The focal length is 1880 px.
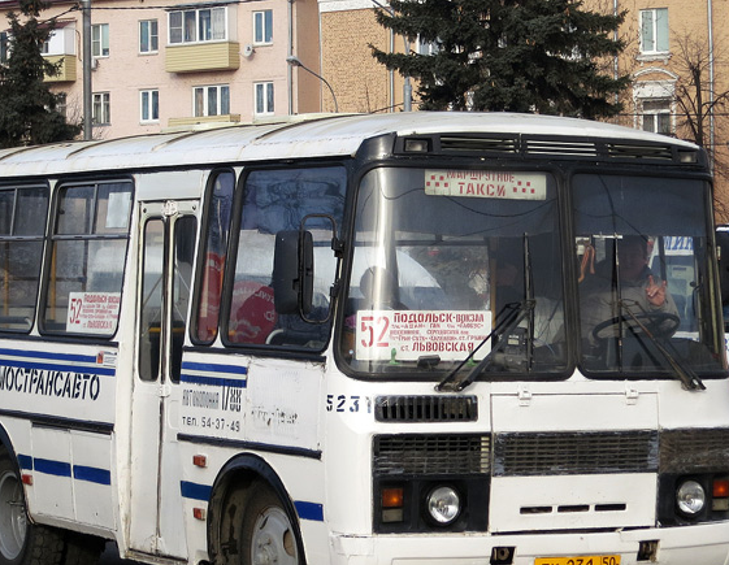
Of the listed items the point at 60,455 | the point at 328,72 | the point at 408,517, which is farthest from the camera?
the point at 328,72

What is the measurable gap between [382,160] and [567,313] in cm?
119

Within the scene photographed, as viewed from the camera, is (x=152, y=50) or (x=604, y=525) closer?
(x=604, y=525)

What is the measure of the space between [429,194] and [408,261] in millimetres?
366

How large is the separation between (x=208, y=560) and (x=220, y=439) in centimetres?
66

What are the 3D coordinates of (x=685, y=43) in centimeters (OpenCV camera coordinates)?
(1055, -786, 6195)

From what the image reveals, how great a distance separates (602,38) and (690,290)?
27.9m

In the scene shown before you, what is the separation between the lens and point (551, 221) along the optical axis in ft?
30.8

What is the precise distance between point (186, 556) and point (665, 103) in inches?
2098

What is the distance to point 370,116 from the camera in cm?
990

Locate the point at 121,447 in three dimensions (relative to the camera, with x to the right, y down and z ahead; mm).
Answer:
(-1395, 947, 10795)

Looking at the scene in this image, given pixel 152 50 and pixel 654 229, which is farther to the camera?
pixel 152 50

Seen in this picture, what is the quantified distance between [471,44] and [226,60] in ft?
117

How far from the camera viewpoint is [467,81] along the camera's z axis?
36.8 m

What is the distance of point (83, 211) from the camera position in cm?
1158

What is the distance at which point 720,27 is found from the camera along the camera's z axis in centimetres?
6203

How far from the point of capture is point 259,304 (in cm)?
976

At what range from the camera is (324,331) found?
9.11 meters

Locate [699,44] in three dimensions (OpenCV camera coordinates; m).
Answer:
(10.98, -7.79, 61.74)

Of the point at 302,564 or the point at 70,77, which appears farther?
the point at 70,77

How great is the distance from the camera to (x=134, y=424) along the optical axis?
35.3 feet

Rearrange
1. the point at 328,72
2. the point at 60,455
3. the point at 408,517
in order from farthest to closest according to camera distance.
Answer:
the point at 328,72, the point at 60,455, the point at 408,517

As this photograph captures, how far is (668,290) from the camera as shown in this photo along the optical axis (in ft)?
31.7
